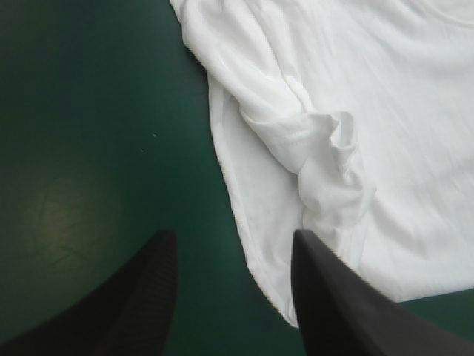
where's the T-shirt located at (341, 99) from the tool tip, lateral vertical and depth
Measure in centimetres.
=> 7.5 right; 2.1 up; 15.1 forward
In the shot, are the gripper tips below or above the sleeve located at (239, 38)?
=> below
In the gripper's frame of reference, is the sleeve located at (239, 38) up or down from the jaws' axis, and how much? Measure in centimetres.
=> 6.0 up
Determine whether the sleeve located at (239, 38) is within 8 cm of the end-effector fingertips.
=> no
